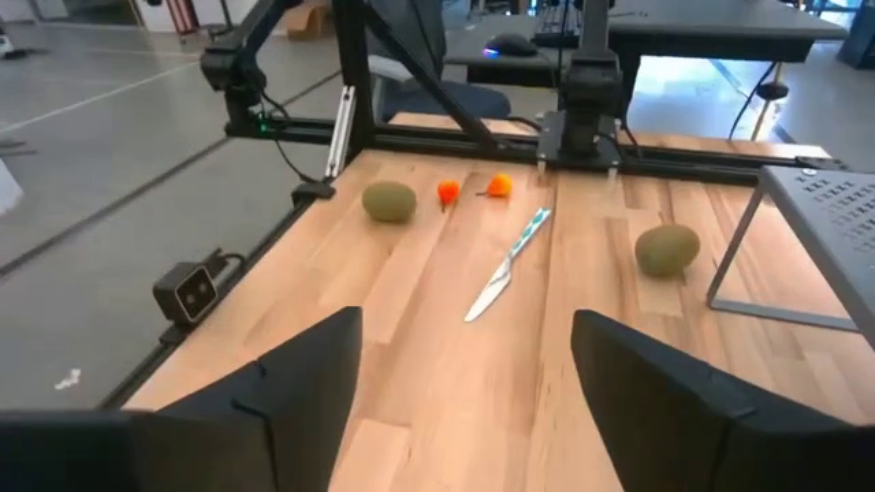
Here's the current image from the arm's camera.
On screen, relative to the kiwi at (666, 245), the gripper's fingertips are lower.
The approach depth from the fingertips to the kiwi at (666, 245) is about 34.6 cm.
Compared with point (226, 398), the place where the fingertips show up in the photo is higher.
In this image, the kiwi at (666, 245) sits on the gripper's right.
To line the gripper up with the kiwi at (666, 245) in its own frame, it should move 23.7 cm to the right and 10.6 cm down.
